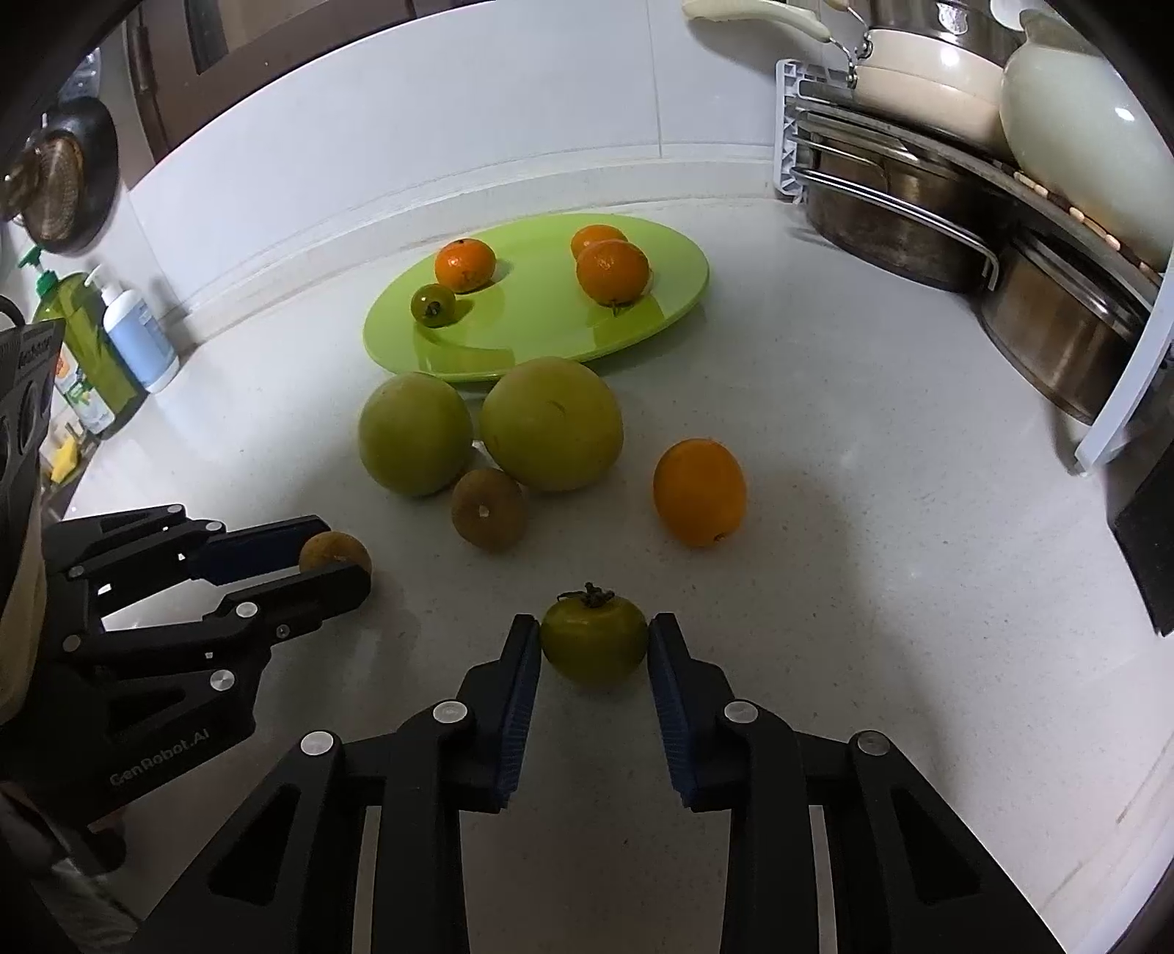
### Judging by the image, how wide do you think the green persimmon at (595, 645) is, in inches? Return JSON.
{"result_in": 1.1}

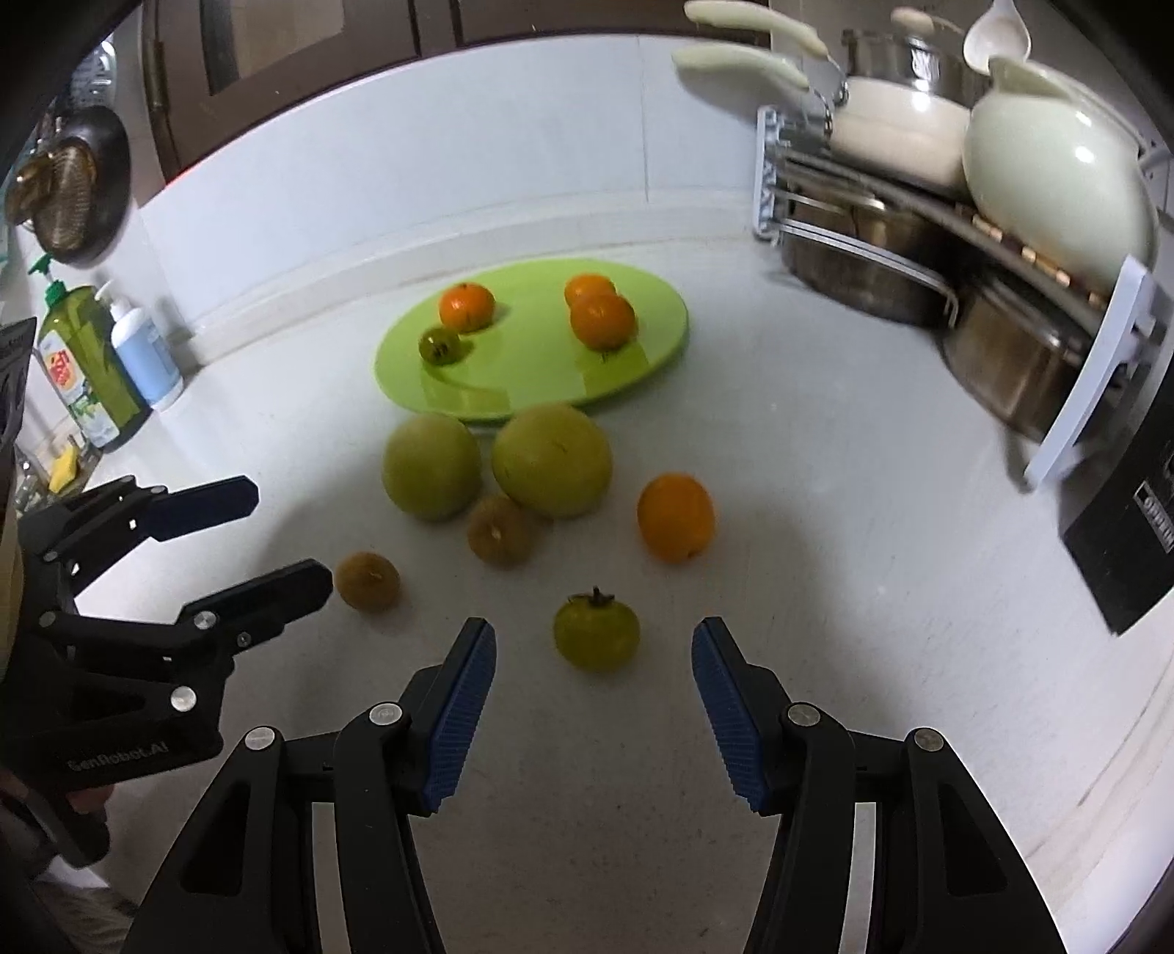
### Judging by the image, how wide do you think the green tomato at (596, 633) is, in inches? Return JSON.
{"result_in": 1.2}

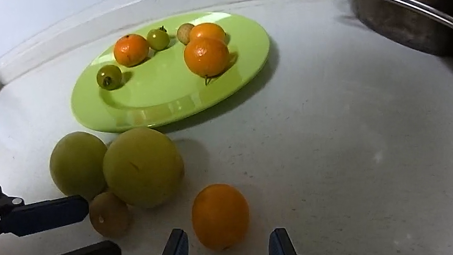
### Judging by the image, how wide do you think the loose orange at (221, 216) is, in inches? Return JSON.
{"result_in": 1.2}

